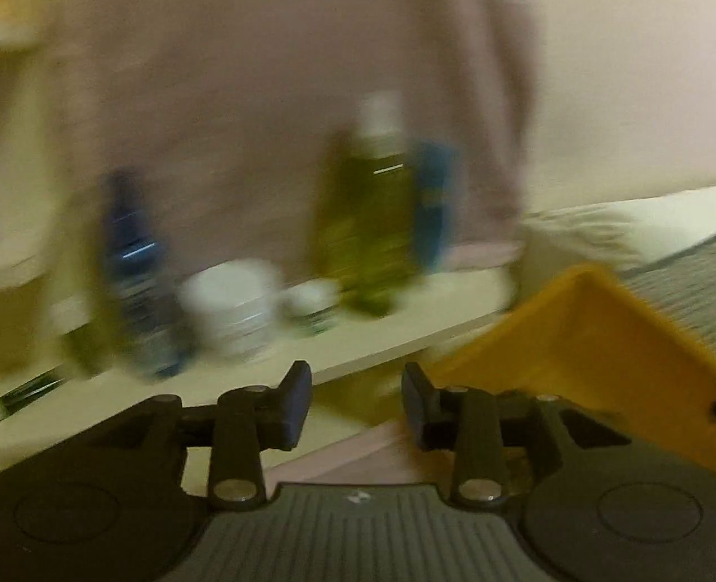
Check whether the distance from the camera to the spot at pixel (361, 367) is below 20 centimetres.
Nope

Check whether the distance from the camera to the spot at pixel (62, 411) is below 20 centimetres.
Nope

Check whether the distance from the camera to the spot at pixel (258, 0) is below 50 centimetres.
Yep

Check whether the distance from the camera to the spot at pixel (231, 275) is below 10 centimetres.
Nope

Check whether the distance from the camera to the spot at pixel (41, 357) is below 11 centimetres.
Nope

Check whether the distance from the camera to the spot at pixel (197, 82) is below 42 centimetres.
Yep

